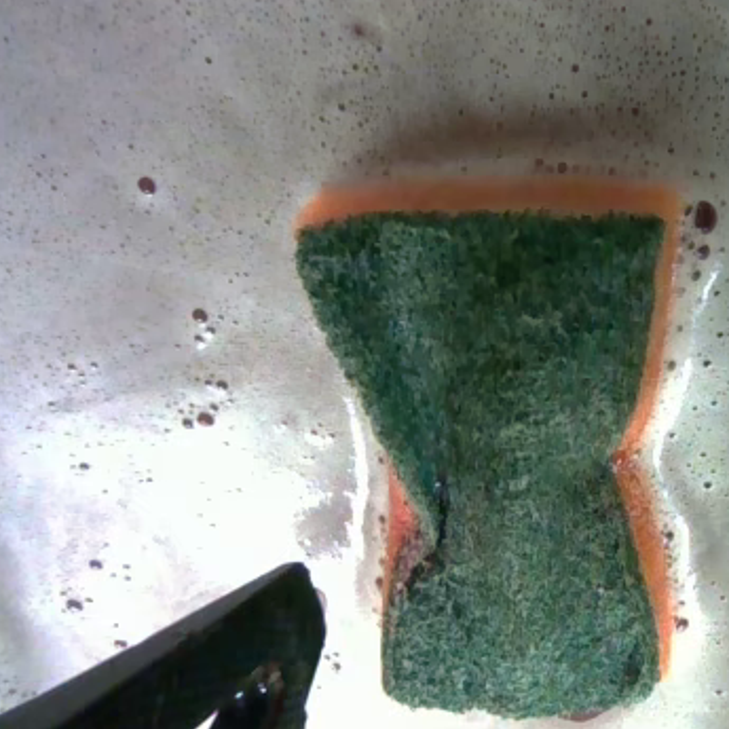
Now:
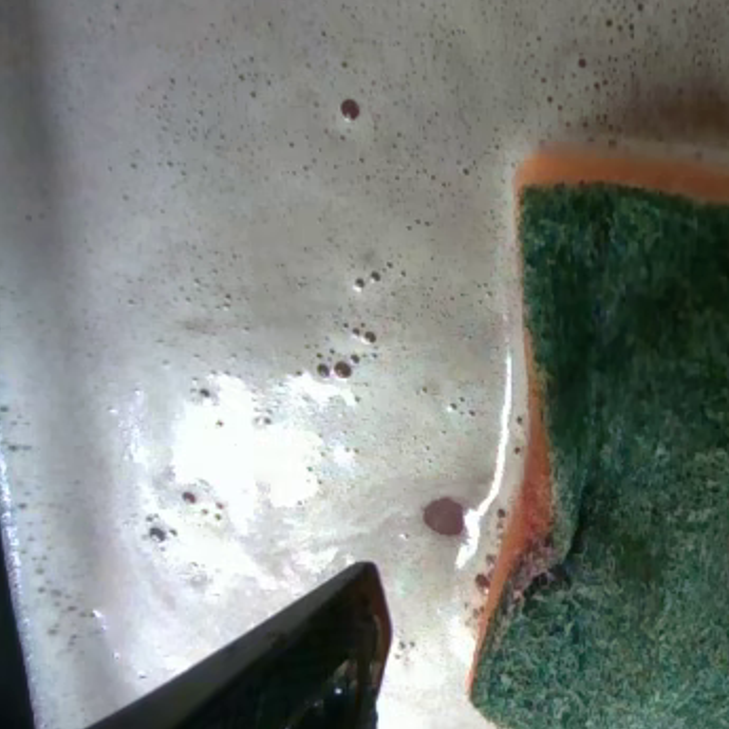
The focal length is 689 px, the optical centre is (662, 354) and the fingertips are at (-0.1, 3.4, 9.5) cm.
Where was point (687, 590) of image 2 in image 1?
[531, 550]
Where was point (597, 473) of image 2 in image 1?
[443, 465]
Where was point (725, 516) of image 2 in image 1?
[547, 480]
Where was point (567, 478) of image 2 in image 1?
[411, 475]
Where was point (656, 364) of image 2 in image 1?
[452, 360]
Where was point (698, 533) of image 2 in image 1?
[523, 499]
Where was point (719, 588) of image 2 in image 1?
[566, 544]
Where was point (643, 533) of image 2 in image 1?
[485, 509]
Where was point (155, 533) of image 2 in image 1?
[72, 605]
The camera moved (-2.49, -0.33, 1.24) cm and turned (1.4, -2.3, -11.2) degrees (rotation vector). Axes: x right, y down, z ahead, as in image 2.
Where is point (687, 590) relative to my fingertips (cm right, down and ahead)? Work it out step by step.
In image 1: (531, 550)
Lens distortion: small
With the camera's turn undone = (531, 550) rotated by (-1.4, 2.3, 11.2) degrees = (521, 540)
Shift in x = 521 − 687 = -166 px
Pixels from centre = 521 − 662 = -141 px
Depth = (focal length × move right − pixels from centre × move ahead) / shift = (689 × (-2.49) − (-141) × 1.24) / (-166) = (-1715.61 − (-174.84)) / (-166) = -1540.77 / (-166) = 9.3 cm
Right of the camera = (x − centre x) × depth / focal length = (687 − 662) × 9.3 / 689 = 0.3 cm
Down from the camera = (y − centre y) × depth / focal length = (590 − 354) × 9.3 / 689 = 3.2 cm
Offset = (right, down, depth) − fingertips = (0.3, 3.2, 9.3) − (-0.1, 3.4, 9.5) = (0.4, -0.2, -0.2) cm
Between the fingers? yes
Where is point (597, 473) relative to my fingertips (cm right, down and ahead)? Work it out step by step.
In image 1: (443, 465)
Lens distortion: small
With the camera's turn undone = (443, 465) rotated by (-1.4, 2.3, 11.2) degrees = (453, 439)
Shift in x = 453 − 597 = -144 px
Pixels from centre = 453 − 662 = -209 px
Depth = (focal length × move right − pixels from centre × move ahead) / shift = (689 × (-2.49) − (-209) × 1.24) / (-144) = (-1715.61 − (-259.16)) / (-144) = -1456.45 / (-144) = 10.1 cm
Right of the camera = (x − centre x) × depth / focal length = (597 − 662) × 10.1 / 689 = -1.0 cm
Down from the camera = (y − centre y) × depth / focal length = (473 − 354) × 10.1 / 689 = 1.7 cm
Offset = (right, down, depth) − fingertips = (-1.0, 1.7, 10.1) − (-0.1, 3.4, 9.5) = (-0.9, -1.7, 0.6) cm
Between the fingers? maybe
